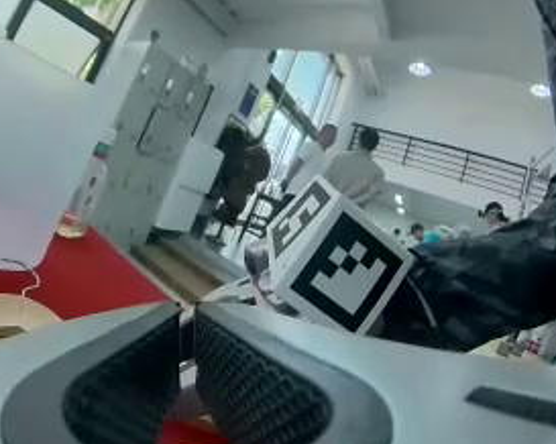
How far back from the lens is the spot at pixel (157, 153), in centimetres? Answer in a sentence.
It's 270 cm away.
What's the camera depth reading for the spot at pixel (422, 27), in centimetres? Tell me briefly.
About 241 cm.
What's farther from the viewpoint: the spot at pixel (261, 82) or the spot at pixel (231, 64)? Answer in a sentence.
The spot at pixel (261, 82) is farther.
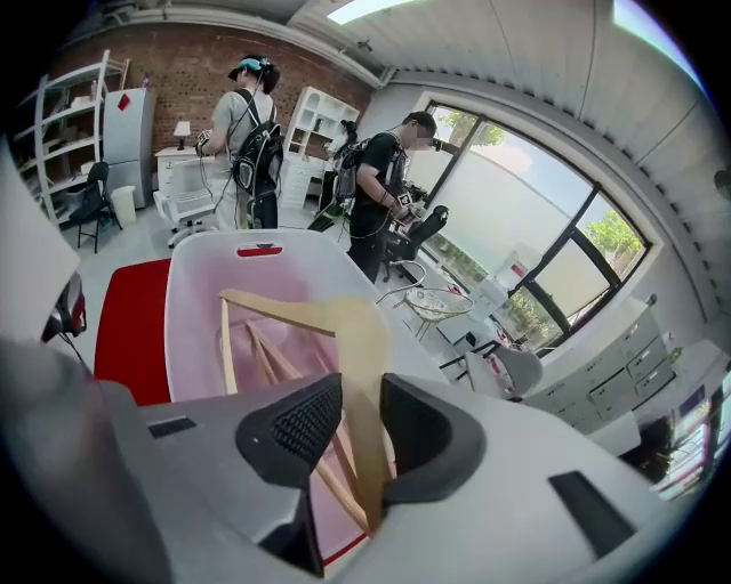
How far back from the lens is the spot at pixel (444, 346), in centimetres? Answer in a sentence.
It's 193 cm away.
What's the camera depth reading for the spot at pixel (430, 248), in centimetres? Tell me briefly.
About 269 cm.
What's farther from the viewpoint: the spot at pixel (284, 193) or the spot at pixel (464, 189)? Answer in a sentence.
The spot at pixel (284, 193) is farther.
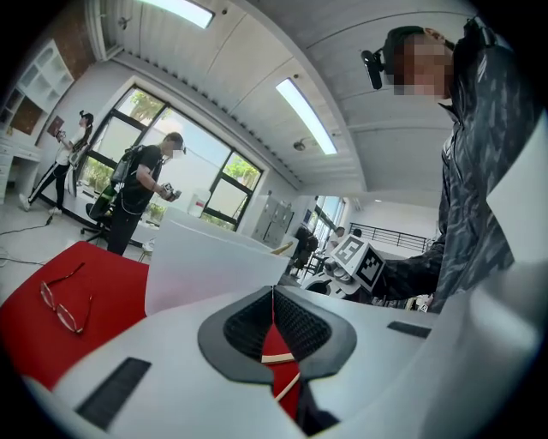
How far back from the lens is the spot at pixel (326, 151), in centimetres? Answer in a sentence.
It's 176 cm away.
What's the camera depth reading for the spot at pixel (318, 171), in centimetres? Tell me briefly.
About 296 cm.
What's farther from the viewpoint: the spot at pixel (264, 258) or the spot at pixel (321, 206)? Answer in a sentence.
The spot at pixel (321, 206) is farther.
